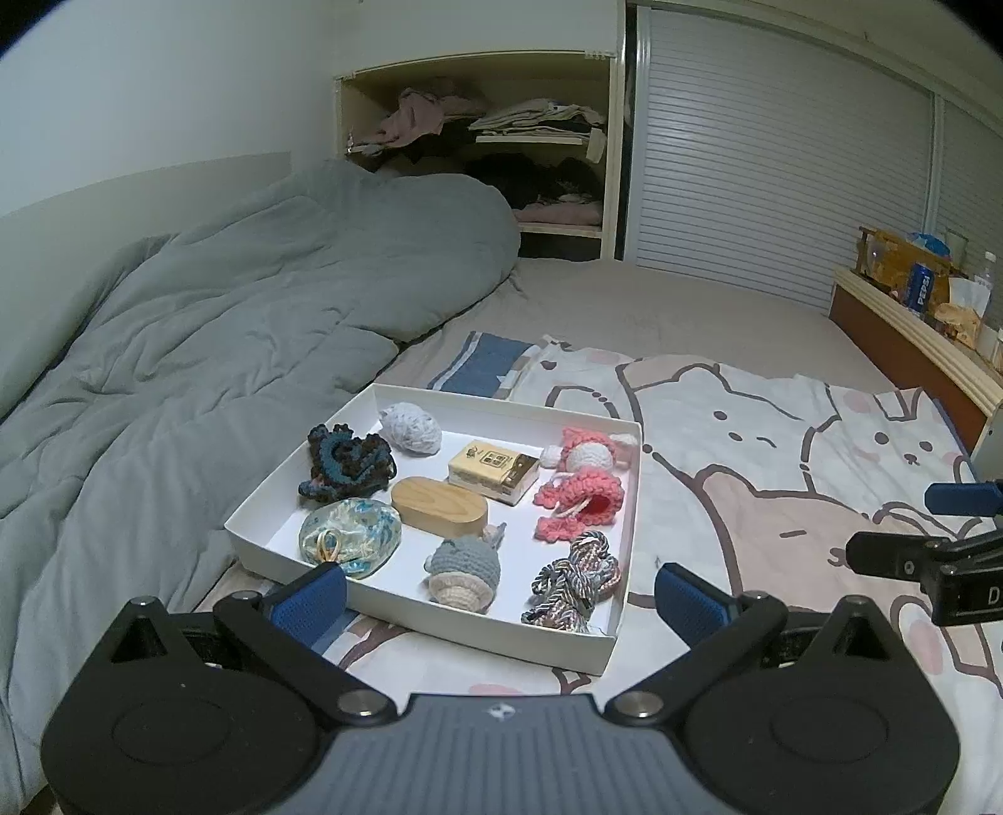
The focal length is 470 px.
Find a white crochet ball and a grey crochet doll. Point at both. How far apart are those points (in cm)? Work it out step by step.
White crochet ball: at (409, 428), depth ≈ 47.1 cm
Grey crochet doll: at (464, 567), depth ≈ 31.0 cm
Gap in the image plane ≈ 12.5 cm
Depth gap = 47.1 - 31.0 = 16.1 cm
Total distance = √(gap in the image plane² + depth gap²) = √(12.5² + 16.1²) = 20.4 cm
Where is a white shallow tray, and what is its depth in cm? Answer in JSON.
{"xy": [262, 527], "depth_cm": 37.0}
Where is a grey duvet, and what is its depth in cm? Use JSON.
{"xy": [193, 360], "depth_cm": 48.5}
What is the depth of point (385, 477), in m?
0.437
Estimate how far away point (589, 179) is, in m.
1.225
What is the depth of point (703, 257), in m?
1.091
